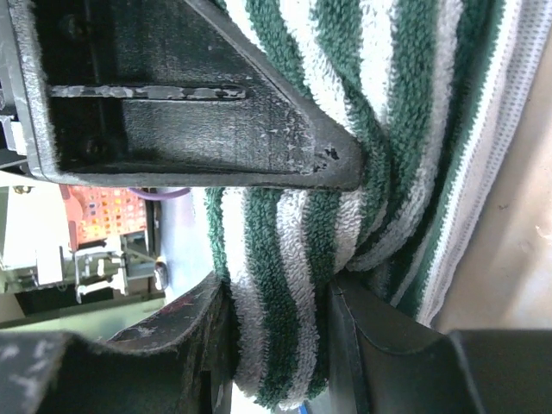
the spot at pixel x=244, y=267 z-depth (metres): 0.11
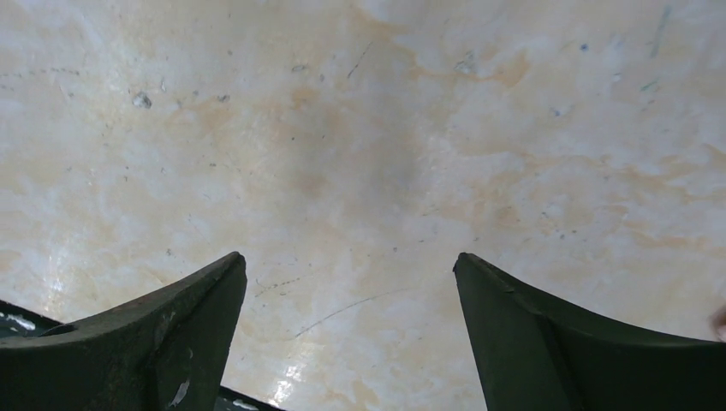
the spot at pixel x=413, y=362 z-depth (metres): 0.26
